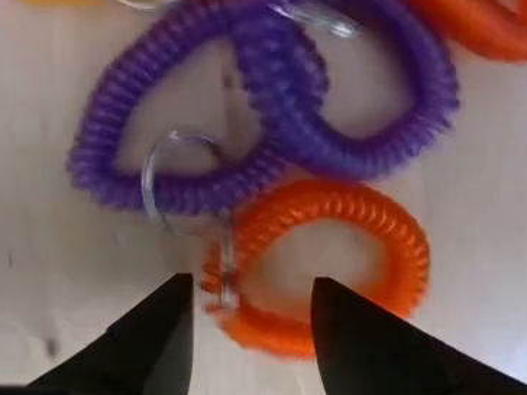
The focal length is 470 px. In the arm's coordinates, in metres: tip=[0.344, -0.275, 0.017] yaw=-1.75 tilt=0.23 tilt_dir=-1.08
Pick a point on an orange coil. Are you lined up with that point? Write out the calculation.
Orange coil: pixel (312, 200)
Going straight down, the gripper lands at: (246, 291)
Error right in the picture ≈ 0.013 m
Error up in the picture ≈ 0.023 m
Picture right, in the arm's axes = (cos(yaw), sin(yaw)) = (cos(-1.75), sin(-1.75)) = (-0.178, -0.984)
Picture up, in the arm's axes = (-sin(yaw), cos(yaw)) = (0.984, -0.178)
Move = error right * picture right + error up * picture up = 0.013 * (-0.178, -0.984) + 0.023 * (0.984, -0.178) = (0.020, -0.017) m
Target = tip + move = (0.344, -0.275) + (0.020, -0.017) = (0.364, -0.292) m
Length of the move = sqrt(0.020^2 + (-0.017)^2) = 0.026 m
Lined up (within 0.02 m)? 0.026 >= 0.02, so no
